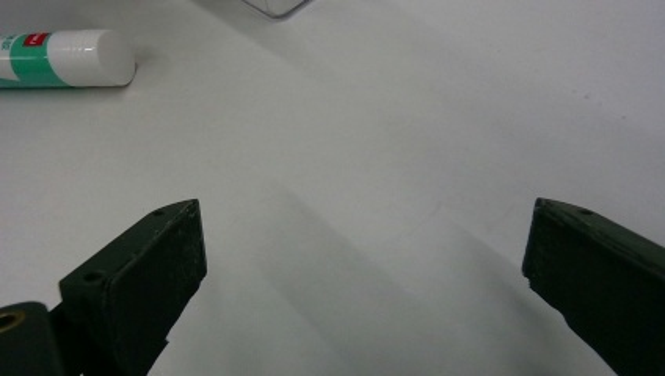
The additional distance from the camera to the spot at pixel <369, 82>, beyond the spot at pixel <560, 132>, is 24 mm.
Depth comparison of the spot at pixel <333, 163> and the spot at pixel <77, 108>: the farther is the spot at pixel <77, 108>.
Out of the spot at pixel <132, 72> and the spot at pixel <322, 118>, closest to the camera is the spot at pixel <322, 118>.
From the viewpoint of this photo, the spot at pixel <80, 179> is 149 mm away.
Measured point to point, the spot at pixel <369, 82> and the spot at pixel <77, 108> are 146 mm apart.
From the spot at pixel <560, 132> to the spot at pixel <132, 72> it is 200 mm.
